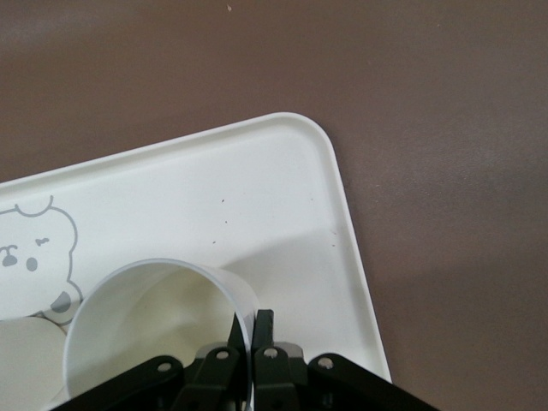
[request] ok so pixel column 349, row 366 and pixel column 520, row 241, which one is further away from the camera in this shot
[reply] pixel column 520, row 241
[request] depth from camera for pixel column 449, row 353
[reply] around 213 millimetres
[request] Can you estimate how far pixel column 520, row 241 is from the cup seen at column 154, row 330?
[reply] around 236 millimetres
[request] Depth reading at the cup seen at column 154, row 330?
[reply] around 191 millimetres
